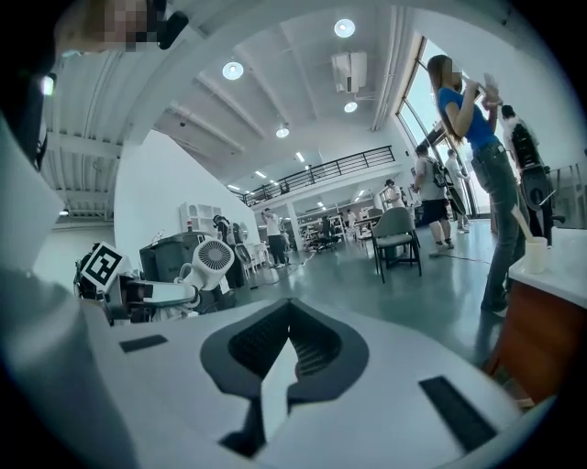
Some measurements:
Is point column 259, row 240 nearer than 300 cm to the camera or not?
no

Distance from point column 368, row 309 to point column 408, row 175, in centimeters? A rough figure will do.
I'd say 580 cm.

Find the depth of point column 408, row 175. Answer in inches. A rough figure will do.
Roughly 167 in from the viewpoint.

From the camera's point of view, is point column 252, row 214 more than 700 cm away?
no

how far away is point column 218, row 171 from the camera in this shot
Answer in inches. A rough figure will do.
Maybe 277 in.

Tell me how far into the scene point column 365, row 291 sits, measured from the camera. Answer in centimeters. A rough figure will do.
It's 131 cm away.

